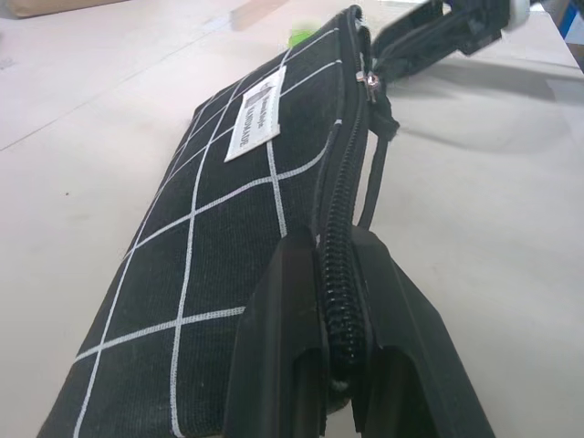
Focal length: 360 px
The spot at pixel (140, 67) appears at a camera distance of 36cm.
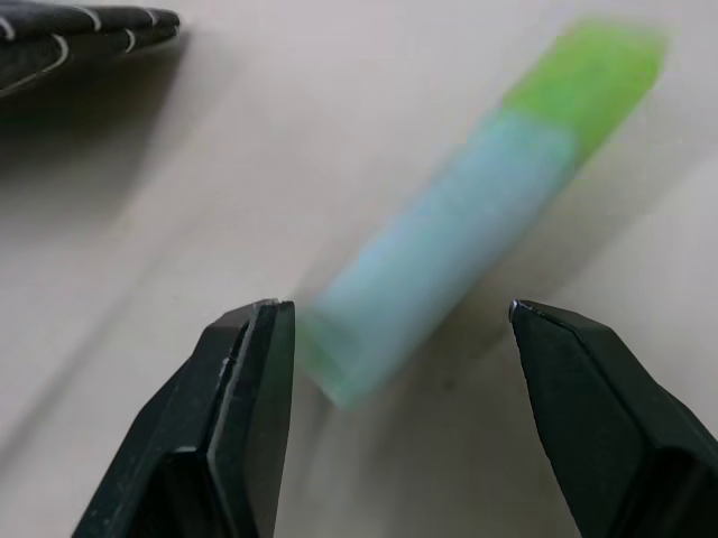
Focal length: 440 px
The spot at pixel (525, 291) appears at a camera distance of 10cm.
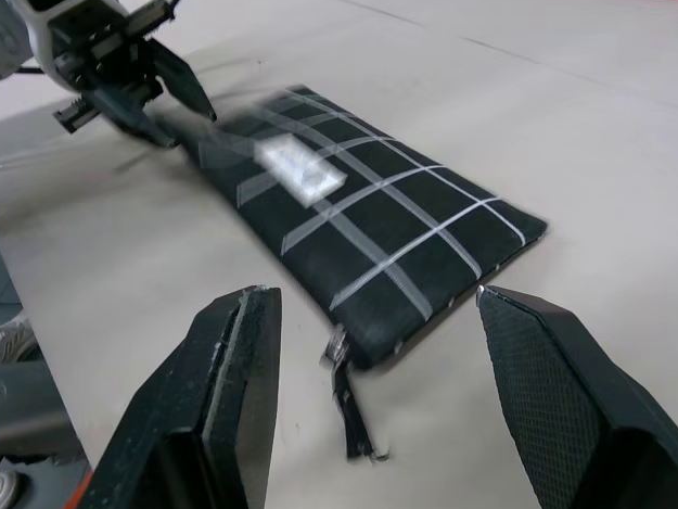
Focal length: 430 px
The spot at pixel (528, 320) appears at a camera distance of 8cm.
